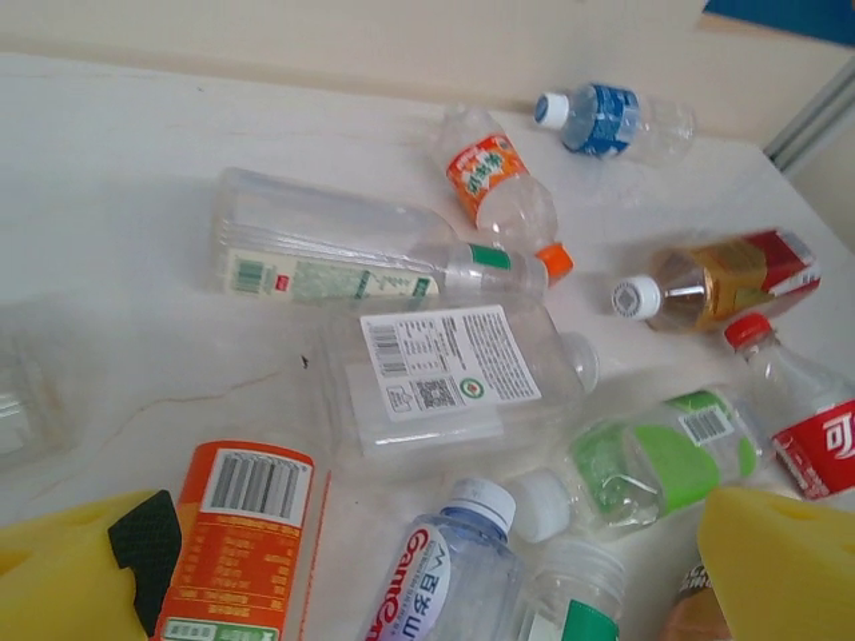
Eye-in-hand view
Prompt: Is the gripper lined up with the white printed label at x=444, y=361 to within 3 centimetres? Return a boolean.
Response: False

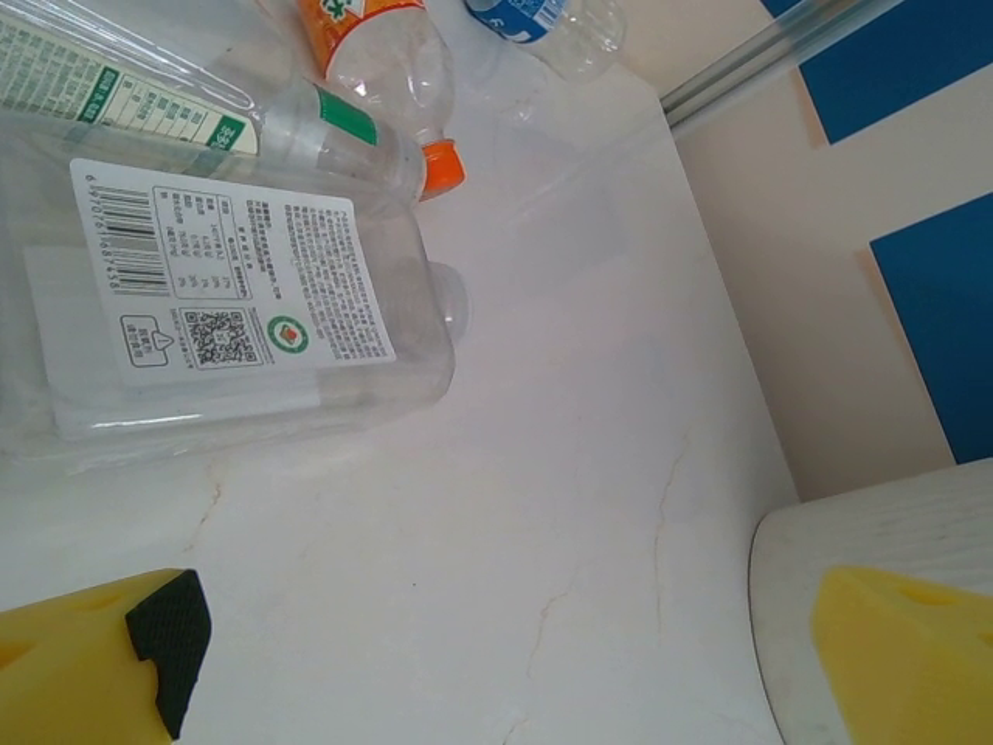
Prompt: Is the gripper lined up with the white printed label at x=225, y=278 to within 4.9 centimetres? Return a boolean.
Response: False

